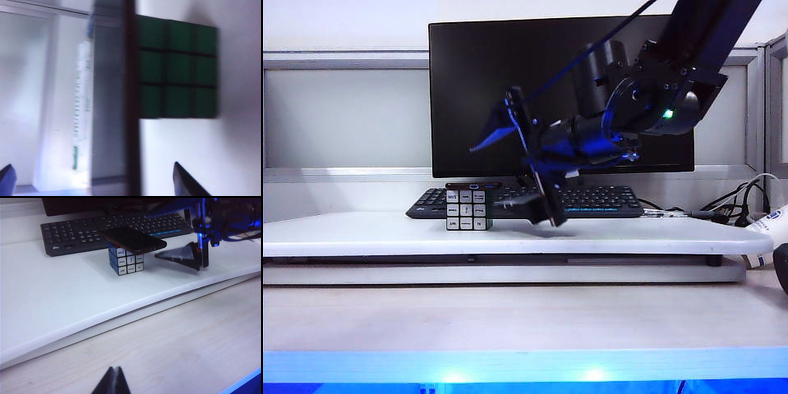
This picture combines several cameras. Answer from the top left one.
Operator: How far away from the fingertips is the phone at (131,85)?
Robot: roughly 40 millimeters
